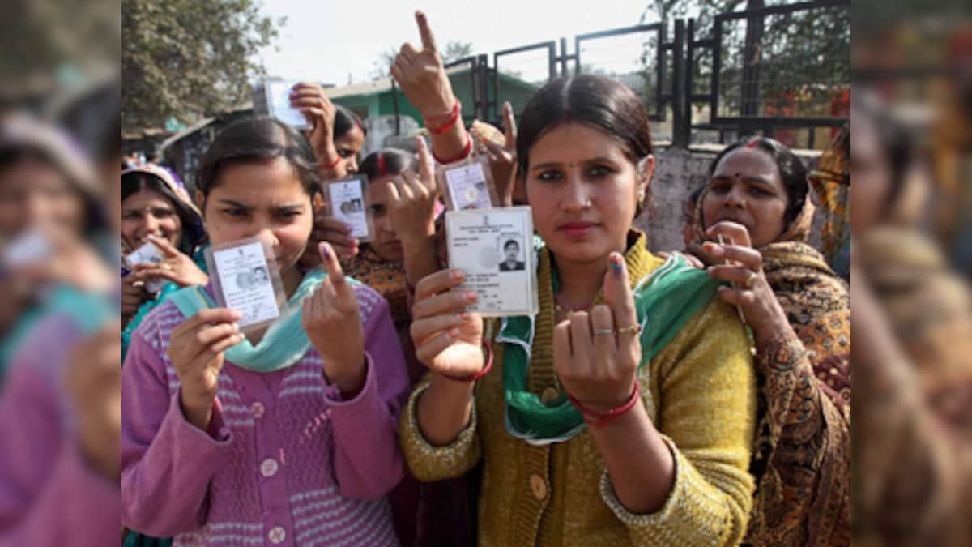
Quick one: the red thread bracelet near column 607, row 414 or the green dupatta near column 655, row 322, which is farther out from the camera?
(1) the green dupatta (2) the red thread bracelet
(1)
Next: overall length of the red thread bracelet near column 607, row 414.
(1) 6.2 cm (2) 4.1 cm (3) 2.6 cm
(1)
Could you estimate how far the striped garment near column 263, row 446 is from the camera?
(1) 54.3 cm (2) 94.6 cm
(2)
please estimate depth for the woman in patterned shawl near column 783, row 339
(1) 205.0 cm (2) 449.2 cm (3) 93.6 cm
(3)
